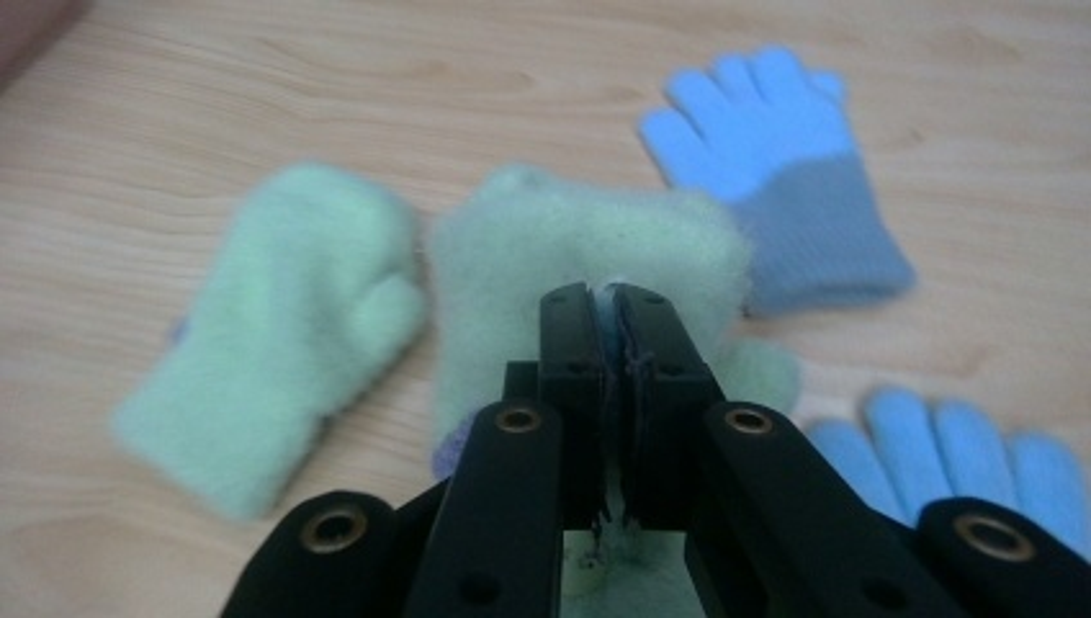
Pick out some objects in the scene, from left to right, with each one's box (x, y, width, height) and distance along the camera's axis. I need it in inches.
blue glove: [638, 46, 278, 271]; 8.6 in
blue glove: [808, 389, 283, 170]; 6.3 in

